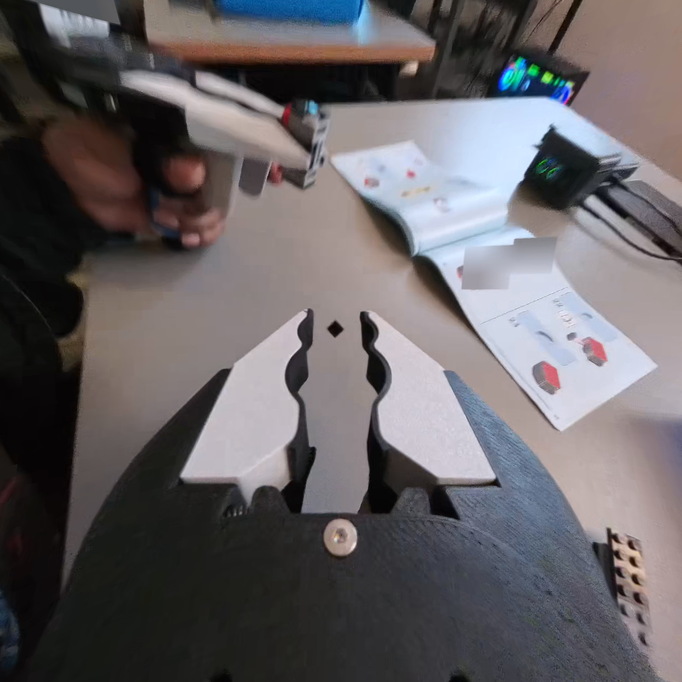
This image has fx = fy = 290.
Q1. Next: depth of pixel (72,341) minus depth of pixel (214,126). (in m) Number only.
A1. 0.100

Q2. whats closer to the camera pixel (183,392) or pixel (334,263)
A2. pixel (183,392)

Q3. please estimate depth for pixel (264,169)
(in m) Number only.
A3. 0.201

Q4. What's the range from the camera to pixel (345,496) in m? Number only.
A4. 0.173

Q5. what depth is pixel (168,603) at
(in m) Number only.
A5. 0.043

